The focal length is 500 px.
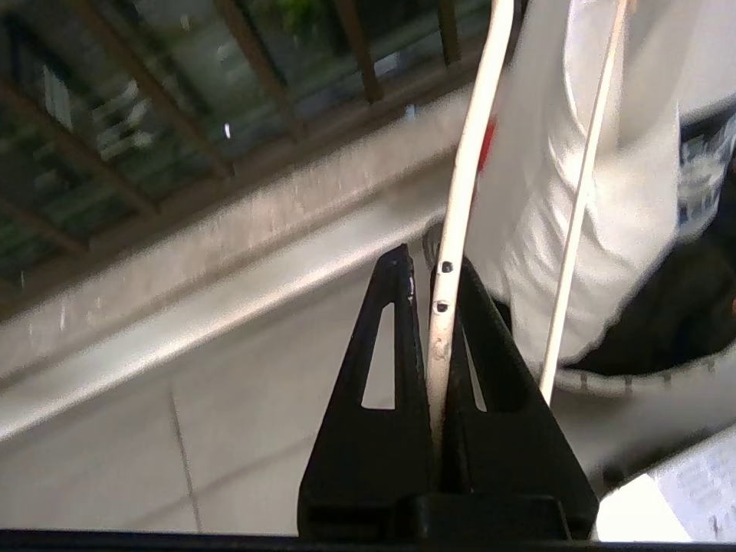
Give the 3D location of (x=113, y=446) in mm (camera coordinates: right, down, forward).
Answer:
(-514, 344, 1003)

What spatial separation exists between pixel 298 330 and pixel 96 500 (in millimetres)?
508

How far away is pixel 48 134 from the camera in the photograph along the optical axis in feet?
1.961

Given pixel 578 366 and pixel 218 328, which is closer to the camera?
pixel 578 366

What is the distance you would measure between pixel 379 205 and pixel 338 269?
160mm

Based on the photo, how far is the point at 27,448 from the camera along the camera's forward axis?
1047mm

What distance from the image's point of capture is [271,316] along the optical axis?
990mm

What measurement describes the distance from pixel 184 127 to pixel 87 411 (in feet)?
2.277

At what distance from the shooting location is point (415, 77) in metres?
0.747

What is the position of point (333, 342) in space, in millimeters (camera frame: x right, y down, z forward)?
(-68, 129, 971)

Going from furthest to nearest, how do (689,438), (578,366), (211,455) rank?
1. (211,455)
2. (689,438)
3. (578,366)

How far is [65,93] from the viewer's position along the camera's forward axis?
576 millimetres

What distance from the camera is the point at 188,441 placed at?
0.968 meters

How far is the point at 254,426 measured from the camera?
94.6 cm

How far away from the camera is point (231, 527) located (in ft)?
2.912

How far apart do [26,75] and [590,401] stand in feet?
2.931

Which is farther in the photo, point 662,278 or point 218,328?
point 218,328

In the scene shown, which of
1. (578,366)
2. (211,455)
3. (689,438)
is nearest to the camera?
(578,366)

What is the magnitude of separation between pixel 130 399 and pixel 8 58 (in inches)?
28.09

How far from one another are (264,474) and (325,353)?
24.4 centimetres

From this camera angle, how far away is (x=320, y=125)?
759mm

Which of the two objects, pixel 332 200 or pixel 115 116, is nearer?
pixel 115 116

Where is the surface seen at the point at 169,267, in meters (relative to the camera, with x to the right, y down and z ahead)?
(-0.315, -0.013, 0.791)
